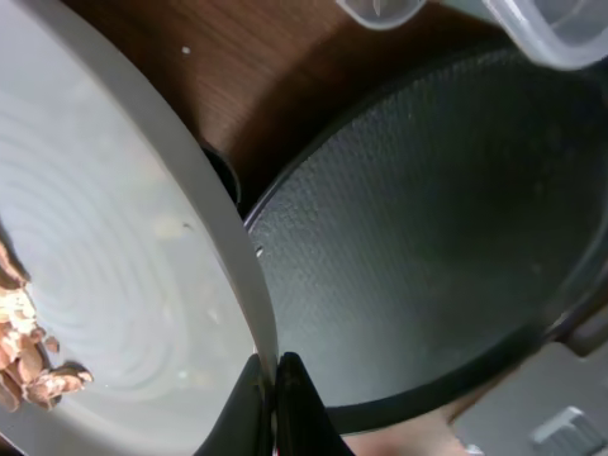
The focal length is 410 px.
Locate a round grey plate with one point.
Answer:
(113, 241)

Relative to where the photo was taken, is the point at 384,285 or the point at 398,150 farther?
the point at 384,285

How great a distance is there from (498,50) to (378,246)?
13.2 centimetres

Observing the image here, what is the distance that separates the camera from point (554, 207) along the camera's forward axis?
12.70 inches

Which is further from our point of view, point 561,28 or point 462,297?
point 462,297

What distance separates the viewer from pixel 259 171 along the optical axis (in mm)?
218

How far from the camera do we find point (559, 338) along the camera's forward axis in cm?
47.8

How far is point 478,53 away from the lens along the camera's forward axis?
0.22 metres

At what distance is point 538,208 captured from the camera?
0.32 metres

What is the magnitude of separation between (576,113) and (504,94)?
0.219ft

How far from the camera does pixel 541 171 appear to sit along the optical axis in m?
0.29

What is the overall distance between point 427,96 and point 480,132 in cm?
5.2

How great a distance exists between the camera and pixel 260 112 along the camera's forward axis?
200mm

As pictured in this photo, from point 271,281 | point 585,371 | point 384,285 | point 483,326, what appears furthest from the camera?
point 585,371

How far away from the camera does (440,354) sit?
400 millimetres

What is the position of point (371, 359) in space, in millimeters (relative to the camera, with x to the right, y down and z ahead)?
(59, 115, 363)

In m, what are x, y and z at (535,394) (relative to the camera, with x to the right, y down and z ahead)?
(0.257, 0.186, 0.471)

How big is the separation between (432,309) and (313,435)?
31.0 centimetres
